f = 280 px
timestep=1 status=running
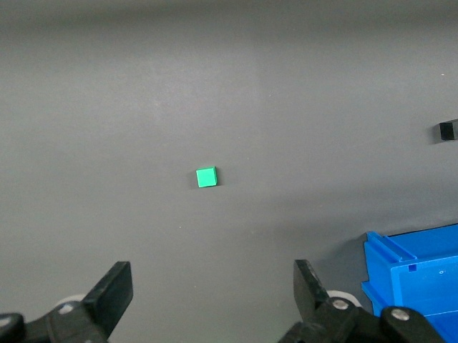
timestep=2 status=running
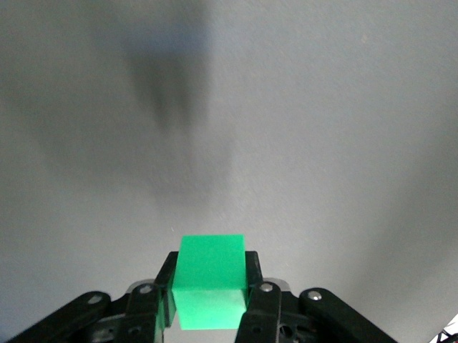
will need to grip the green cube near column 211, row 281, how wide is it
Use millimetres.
34 mm
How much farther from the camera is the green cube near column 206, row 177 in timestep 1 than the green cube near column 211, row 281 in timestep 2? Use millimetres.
450 mm
